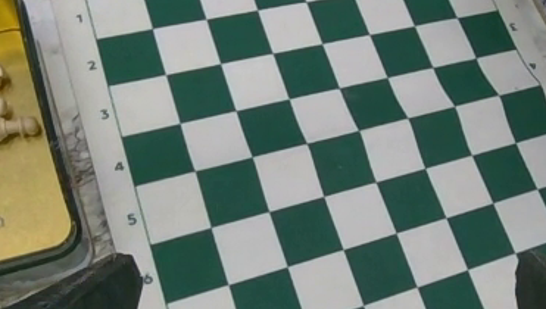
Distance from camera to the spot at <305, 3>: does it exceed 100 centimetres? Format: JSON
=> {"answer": false}
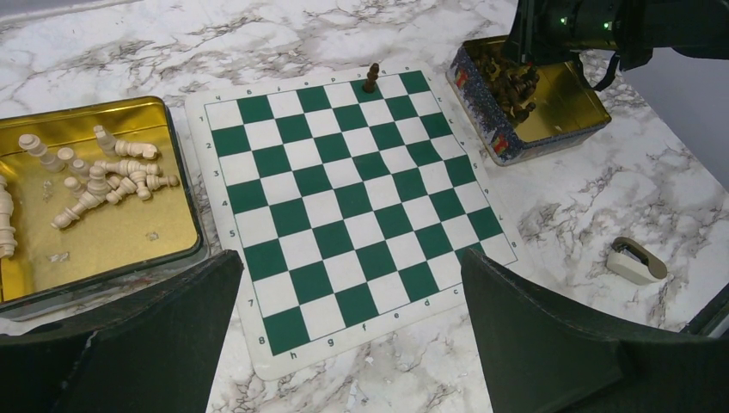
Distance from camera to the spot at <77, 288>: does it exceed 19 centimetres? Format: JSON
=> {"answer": true}
